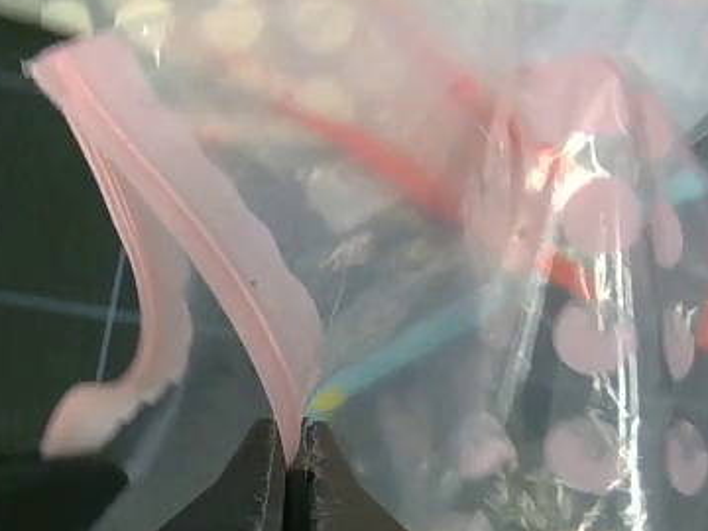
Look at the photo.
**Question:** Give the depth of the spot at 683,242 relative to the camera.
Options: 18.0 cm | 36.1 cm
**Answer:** 36.1 cm

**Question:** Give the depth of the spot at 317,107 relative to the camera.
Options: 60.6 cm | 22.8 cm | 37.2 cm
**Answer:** 37.2 cm

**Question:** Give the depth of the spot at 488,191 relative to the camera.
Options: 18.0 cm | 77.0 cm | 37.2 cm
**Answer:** 37.2 cm

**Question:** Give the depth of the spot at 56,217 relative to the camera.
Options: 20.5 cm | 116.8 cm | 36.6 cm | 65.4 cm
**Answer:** 36.6 cm

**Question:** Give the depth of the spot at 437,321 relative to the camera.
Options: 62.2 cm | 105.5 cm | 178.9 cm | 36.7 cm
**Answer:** 36.7 cm

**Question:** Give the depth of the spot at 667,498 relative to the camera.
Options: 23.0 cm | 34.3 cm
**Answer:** 34.3 cm

